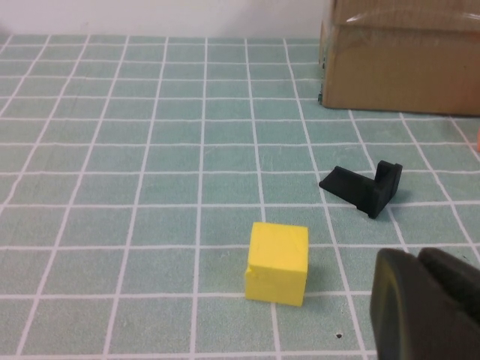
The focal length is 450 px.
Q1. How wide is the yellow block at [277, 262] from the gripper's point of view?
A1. 1.4 in, roughly.

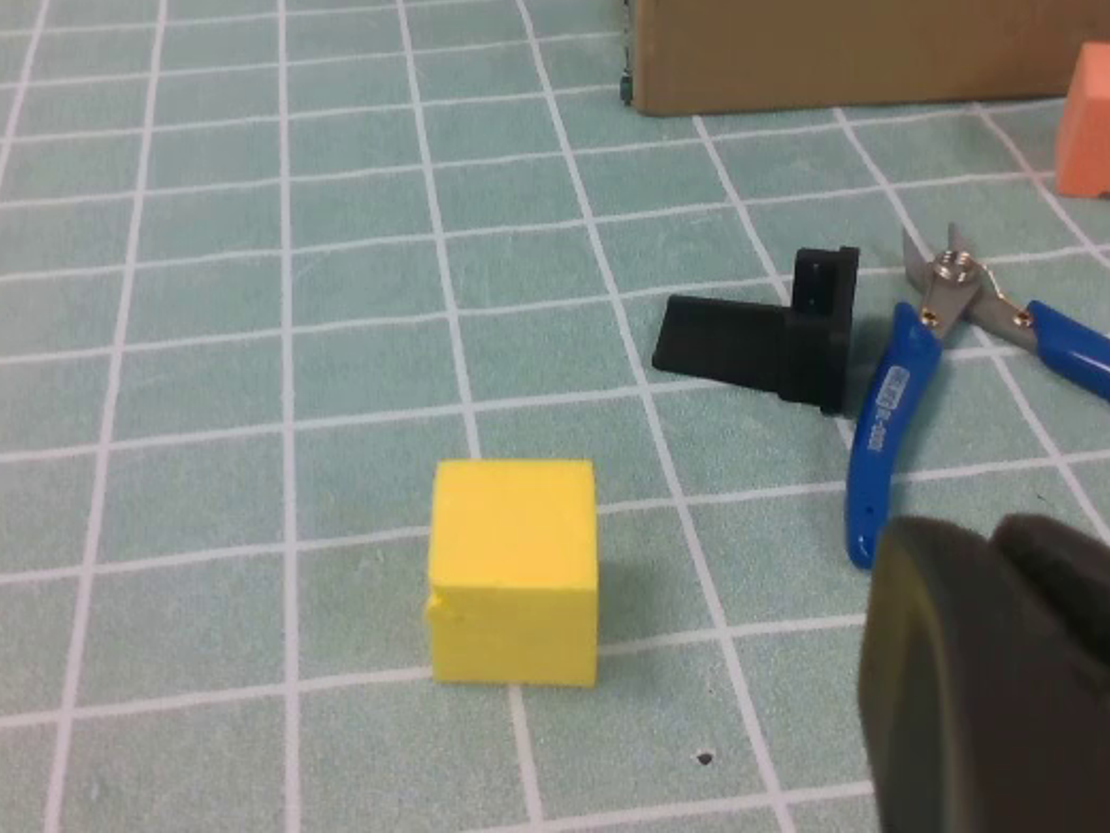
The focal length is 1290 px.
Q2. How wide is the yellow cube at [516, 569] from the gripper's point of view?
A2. 1.3 in, roughly.

